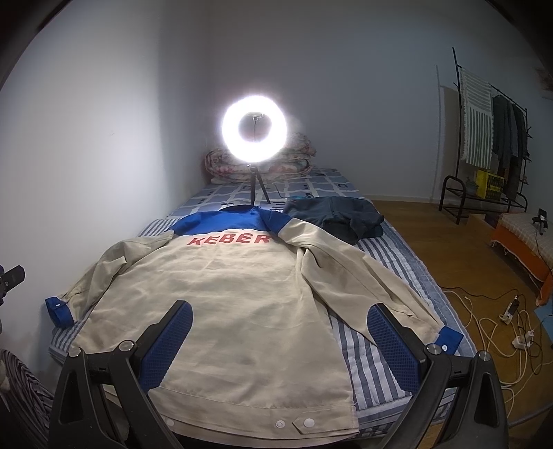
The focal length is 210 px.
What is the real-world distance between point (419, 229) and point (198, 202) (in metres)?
1.612

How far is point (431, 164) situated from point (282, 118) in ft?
6.485

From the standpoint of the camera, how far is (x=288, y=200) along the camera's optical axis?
75.6cm

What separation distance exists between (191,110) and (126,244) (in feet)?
3.368

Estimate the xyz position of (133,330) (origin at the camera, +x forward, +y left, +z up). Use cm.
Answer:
(32.1, 28.1, -18.2)

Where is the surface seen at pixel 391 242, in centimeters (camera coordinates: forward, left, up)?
(60.3, -36.1, -1.5)

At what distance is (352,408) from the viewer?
20.3 centimetres

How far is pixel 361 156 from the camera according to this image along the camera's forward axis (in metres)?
1.765

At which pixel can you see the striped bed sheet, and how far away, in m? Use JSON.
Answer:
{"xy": [373, 373], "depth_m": 0.264}

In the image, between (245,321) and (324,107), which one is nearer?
(245,321)

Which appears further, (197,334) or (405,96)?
(405,96)

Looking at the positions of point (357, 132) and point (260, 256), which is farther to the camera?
point (357, 132)

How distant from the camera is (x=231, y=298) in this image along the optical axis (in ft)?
1.409

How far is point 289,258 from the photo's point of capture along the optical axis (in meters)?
0.541

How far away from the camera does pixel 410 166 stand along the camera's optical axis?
1.811 meters

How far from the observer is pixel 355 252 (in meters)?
0.465

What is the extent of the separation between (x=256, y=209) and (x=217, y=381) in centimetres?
63.1

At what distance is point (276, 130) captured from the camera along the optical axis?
2.692 feet
